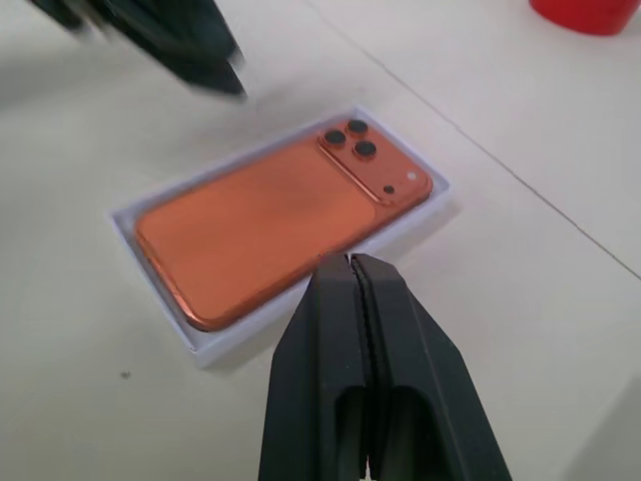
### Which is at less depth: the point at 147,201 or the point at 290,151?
the point at 147,201

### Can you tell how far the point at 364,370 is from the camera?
0.062 m

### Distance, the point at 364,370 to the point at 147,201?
0.167 m

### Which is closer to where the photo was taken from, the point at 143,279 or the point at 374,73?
the point at 143,279

